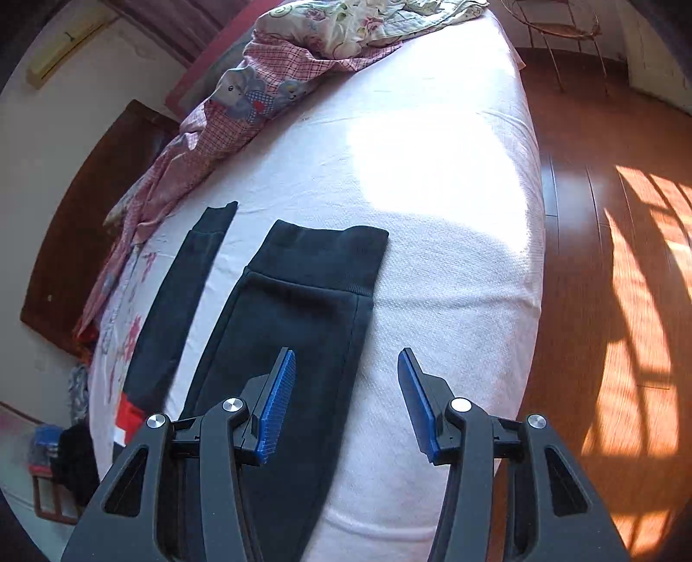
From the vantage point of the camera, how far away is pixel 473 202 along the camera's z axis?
16.3 centimetres

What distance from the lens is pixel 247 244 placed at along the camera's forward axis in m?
0.278

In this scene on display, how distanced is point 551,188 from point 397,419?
2.562 feet

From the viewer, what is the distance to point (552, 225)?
0.526m

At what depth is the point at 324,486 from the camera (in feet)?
0.428

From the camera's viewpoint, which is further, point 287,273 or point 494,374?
point 287,273

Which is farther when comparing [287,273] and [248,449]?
[287,273]

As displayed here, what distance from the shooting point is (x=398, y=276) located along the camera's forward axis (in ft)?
0.551

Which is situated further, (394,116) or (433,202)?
(394,116)

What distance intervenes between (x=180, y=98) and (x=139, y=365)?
1.704 meters

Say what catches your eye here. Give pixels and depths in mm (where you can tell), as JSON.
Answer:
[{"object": "floor", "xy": [639, 276]}, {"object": "bed", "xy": [432, 172], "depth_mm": 188}]

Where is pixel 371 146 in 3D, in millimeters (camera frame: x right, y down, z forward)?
(24, -140, 234)

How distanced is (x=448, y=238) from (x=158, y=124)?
211.0 cm

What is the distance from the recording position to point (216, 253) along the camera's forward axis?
0.313m

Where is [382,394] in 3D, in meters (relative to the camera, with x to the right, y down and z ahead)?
(0.020, 0.059, 0.142)

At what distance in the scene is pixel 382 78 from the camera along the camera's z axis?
0.951 ft

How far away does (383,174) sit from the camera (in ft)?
0.696

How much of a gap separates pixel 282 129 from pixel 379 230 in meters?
0.321
